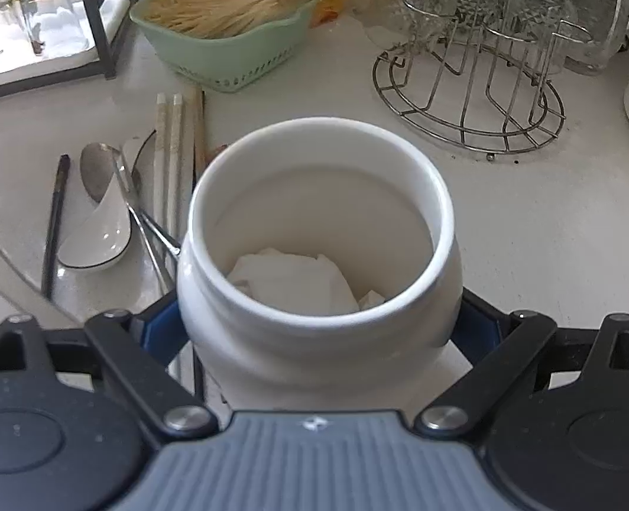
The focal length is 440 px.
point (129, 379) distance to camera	6.9 cm
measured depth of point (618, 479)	4.1 cm
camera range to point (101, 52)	34.7 cm
